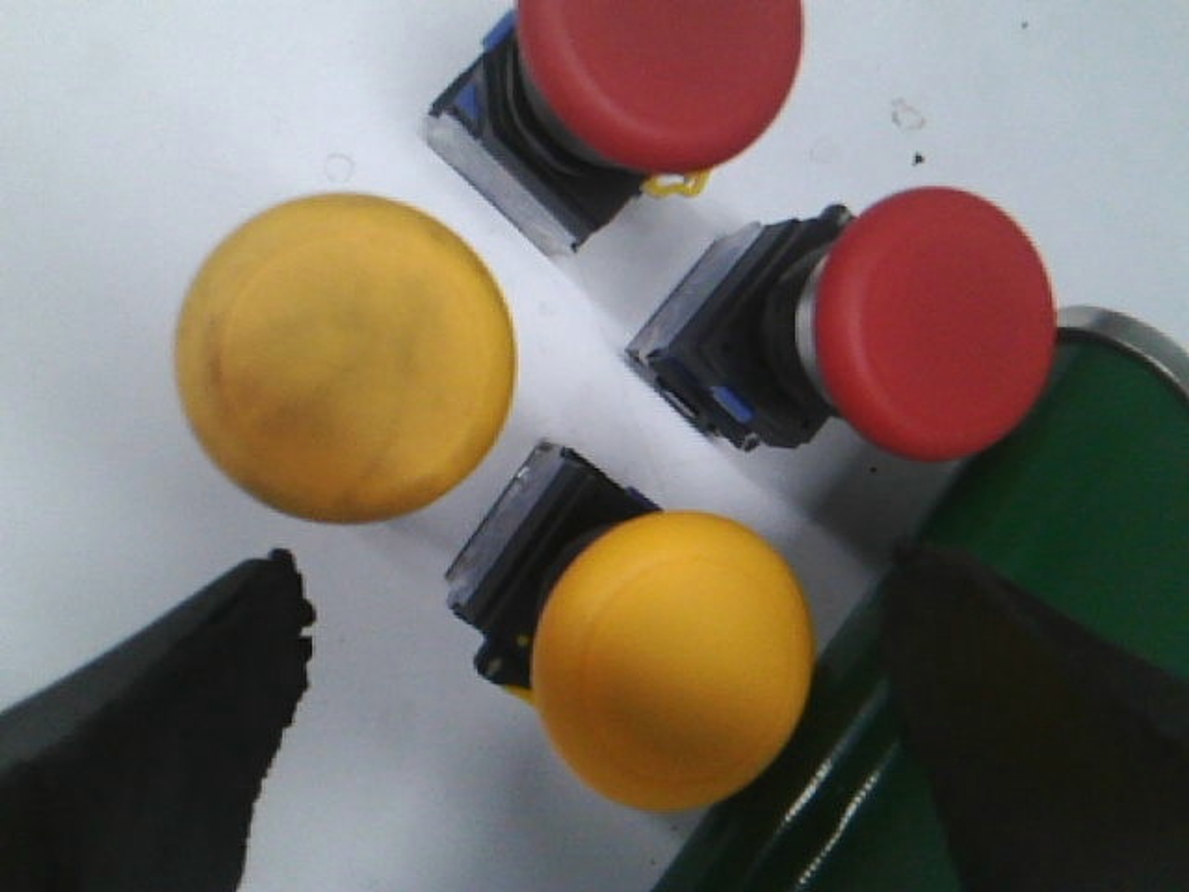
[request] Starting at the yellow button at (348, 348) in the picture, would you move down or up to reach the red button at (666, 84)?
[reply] up
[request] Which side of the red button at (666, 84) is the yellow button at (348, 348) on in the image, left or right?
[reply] left
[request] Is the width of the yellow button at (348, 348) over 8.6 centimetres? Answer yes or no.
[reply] no
